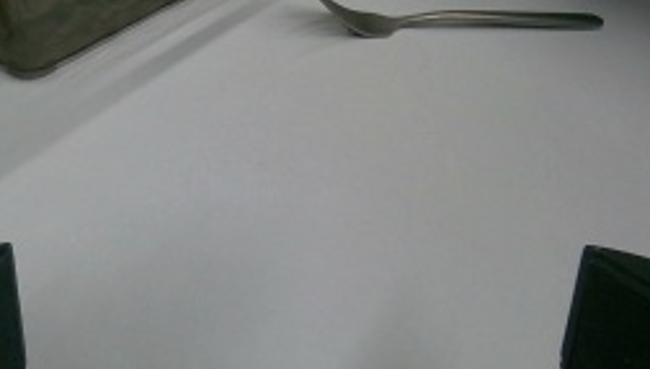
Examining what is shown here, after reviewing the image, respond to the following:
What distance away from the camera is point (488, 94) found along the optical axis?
0.269 metres

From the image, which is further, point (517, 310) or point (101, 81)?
point (101, 81)

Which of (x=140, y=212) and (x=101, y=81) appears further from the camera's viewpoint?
(x=101, y=81)

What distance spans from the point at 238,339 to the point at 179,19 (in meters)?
0.167

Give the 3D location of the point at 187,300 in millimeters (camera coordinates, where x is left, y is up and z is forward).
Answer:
(39, -33, 152)

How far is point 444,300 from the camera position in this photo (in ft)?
0.575

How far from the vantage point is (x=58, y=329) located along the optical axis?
0.136m

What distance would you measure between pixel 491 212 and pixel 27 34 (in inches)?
7.00

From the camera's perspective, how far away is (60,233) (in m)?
0.157

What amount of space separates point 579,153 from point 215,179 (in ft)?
0.504

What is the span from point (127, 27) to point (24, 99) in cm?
6.5

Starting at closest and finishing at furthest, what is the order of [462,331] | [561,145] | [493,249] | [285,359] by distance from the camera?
[285,359] → [462,331] → [493,249] → [561,145]

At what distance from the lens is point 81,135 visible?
188 mm

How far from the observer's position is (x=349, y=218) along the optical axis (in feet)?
0.626

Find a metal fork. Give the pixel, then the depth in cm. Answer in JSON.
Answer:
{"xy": [457, 16], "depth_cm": 31.3}

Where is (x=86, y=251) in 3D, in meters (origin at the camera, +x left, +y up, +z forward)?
(0.070, -0.019, 0.155)

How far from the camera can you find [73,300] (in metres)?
0.142

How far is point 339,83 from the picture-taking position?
24.8cm
